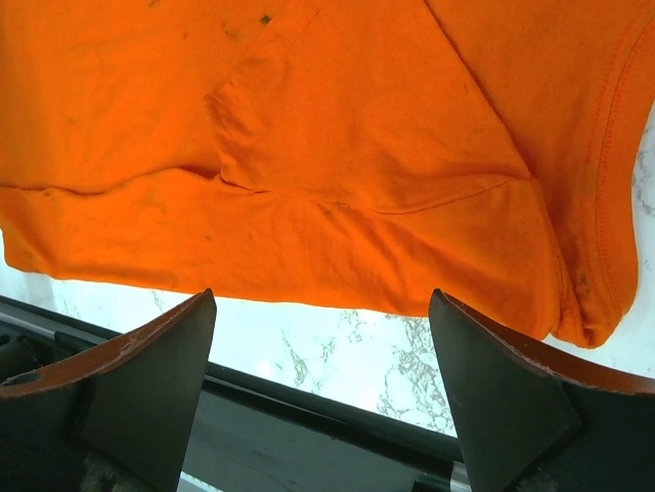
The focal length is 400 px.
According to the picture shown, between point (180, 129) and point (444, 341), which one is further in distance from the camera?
point (180, 129)

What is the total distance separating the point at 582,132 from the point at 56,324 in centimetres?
57.5

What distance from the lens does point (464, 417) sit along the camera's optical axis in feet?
0.38

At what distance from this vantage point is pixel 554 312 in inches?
8.50

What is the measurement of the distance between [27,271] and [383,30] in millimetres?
494

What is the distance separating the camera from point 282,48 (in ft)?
0.86

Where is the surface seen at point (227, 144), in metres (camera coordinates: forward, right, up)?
(0.299, -0.073, 0.077)

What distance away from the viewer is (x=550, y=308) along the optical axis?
0.22 meters

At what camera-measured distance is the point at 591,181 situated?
0.20 m

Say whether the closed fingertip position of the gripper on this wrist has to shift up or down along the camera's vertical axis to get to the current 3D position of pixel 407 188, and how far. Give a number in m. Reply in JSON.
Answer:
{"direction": "up", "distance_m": 0.057}

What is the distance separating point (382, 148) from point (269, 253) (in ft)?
0.40

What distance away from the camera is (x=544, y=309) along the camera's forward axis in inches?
8.66

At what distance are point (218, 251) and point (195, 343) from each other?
0.695 feet

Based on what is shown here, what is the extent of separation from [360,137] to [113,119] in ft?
0.79

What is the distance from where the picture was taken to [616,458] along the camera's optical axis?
5.8 cm

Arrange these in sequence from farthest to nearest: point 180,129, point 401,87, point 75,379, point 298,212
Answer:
point 180,129 > point 298,212 > point 401,87 > point 75,379

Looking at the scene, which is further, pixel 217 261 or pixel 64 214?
pixel 64 214

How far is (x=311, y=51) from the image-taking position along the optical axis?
0.829ft

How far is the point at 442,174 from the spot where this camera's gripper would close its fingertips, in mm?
127

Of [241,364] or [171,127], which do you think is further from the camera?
[241,364]

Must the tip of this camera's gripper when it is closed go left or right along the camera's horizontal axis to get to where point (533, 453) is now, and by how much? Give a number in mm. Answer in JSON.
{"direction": "right", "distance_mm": 42}

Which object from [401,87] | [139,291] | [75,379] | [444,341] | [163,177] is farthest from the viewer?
[139,291]

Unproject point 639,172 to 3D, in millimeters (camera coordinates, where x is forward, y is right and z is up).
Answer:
(196, 155, 37)

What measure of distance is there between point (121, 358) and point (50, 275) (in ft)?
1.48

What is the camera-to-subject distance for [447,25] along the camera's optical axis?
0.708ft

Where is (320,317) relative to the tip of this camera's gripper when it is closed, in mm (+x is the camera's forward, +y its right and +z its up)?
(158, -2, -33)

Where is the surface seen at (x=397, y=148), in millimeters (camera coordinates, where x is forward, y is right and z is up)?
(240, 43, 59)
